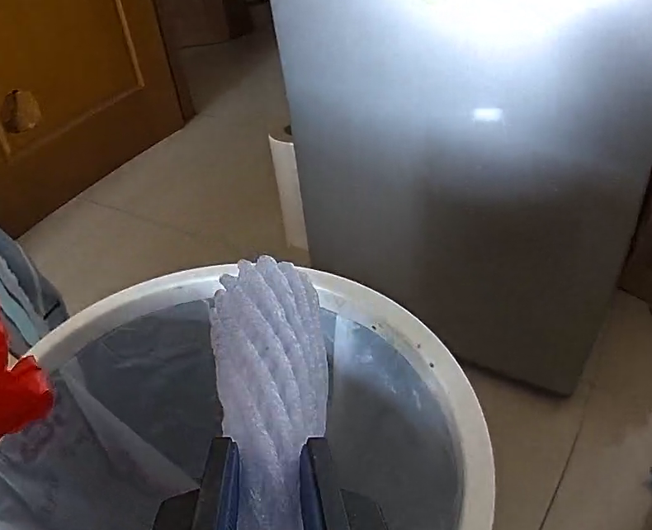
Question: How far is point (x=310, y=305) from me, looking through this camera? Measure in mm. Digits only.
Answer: 167

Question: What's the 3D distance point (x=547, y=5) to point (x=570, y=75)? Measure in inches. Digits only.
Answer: 2.9

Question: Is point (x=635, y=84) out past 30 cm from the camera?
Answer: yes

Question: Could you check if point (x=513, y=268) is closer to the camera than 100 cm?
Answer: yes

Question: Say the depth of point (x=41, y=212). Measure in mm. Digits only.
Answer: 1299

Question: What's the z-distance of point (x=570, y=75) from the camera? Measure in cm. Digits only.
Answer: 44.2

